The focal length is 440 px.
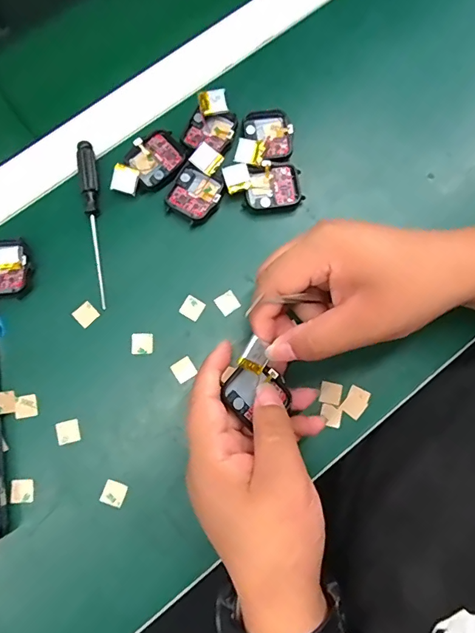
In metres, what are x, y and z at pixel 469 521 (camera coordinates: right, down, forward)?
(0.125, 0.111, 0.235)

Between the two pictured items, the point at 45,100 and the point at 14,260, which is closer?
the point at 14,260

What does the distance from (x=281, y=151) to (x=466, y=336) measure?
199 millimetres

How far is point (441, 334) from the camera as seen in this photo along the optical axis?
316 mm

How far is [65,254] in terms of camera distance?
0.333 metres

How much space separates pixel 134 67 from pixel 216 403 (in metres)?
0.303

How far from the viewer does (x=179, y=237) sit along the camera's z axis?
0.342 meters

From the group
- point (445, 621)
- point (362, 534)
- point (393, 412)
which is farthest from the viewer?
point (393, 412)

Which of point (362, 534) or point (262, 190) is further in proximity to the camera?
point (262, 190)

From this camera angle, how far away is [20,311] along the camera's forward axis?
323mm

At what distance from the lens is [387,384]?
1.060 feet

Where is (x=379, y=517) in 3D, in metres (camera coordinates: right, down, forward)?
(0.093, 0.132, 0.286)

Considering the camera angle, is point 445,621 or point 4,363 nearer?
point 445,621

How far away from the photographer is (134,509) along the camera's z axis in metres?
0.304

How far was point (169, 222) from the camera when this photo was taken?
342 mm

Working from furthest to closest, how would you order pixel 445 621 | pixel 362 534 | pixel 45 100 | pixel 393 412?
1. pixel 45 100
2. pixel 393 412
3. pixel 362 534
4. pixel 445 621

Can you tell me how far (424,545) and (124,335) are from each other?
0.780 ft

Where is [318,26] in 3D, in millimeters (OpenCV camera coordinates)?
(71, -254, 382)

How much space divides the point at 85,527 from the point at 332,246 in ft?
0.824

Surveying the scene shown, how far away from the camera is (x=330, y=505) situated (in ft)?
1.086

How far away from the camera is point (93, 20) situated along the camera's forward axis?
372 mm

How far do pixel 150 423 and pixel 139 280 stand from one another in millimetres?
108

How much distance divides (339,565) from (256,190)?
27.7cm
